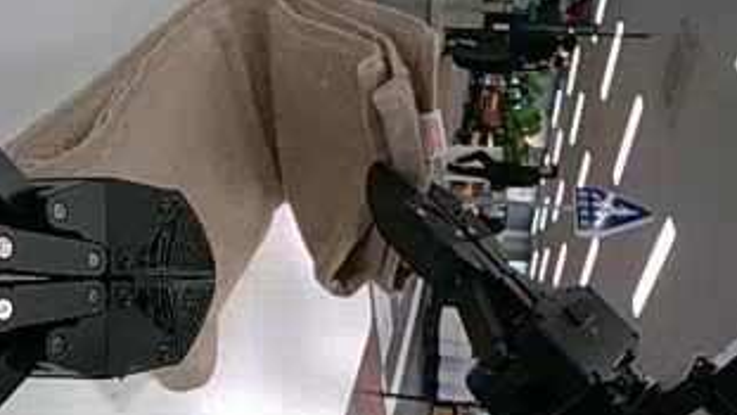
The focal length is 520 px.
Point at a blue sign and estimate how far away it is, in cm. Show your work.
Pixel: (607, 214)
Endpoints: (577, 212), (650, 212)
Span in pixels = 650 - 577 = 73 px
Actual span ≈ 47.8 cm
Distance = focal length · actual span / span in pixels = 520 · 47.8 / 73 = 340.5 cm
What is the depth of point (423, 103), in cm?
28.2
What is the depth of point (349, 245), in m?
0.33
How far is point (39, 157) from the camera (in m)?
0.22
